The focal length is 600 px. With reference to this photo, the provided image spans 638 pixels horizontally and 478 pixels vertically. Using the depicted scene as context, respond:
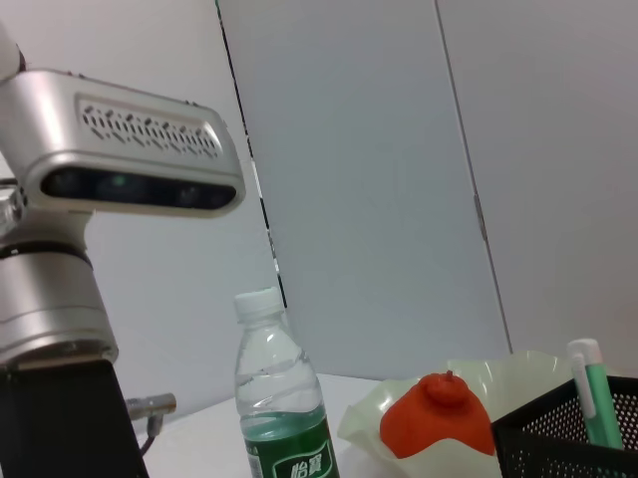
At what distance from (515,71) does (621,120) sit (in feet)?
0.365

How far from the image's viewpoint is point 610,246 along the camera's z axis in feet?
1.729

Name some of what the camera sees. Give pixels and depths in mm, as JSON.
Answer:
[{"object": "bottle", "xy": [284, 419], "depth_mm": 404}]

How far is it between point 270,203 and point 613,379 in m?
0.696

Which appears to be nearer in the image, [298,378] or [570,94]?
[298,378]

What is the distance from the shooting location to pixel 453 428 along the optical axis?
18.09 inches

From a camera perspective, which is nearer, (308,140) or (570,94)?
(570,94)

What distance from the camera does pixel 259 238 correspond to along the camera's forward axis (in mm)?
950

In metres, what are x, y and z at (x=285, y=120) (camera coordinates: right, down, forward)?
(-0.058, -0.172, 0.869)

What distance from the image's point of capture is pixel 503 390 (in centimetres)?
55.6

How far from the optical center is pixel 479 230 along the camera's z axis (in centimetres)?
63.5

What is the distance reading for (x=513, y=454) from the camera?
0.260 metres

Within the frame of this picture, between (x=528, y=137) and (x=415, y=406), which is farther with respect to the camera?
(x=528, y=137)

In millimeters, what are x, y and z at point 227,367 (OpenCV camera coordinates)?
(-145, 189, 896)

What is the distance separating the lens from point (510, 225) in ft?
1.977

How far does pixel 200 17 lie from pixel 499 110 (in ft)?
1.778

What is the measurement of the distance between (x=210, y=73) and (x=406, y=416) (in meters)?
0.650

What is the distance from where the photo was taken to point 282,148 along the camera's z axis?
0.889 metres
